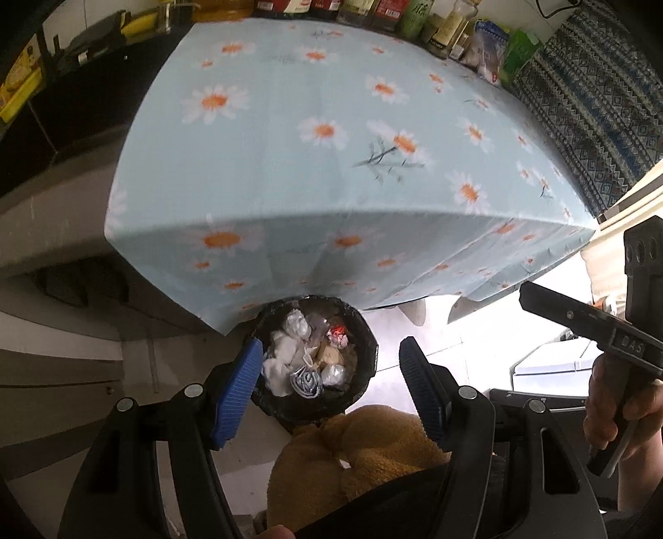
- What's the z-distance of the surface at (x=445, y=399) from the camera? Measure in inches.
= 3
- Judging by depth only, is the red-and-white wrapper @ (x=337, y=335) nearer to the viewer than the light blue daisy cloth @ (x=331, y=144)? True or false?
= False
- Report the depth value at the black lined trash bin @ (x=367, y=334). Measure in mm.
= 480
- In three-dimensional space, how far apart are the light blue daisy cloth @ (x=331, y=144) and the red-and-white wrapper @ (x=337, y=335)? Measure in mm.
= 393
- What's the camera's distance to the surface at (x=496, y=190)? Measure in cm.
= 22
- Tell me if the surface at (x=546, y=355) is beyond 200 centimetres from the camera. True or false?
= False
